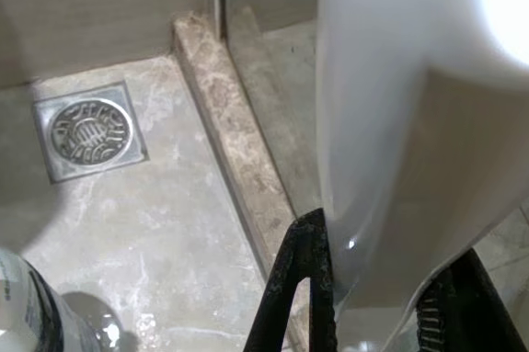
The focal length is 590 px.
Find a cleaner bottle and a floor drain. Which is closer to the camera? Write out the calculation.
Cleaner bottle: at (0, 321), depth: about 32.9 cm
Floor drain: at (86, 119), depth: about 63.5 cm
Depths: 32.9 < 63.5
Closer: cleaner bottle
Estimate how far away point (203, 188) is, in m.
0.625
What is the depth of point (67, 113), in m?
0.633
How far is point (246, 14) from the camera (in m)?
0.608
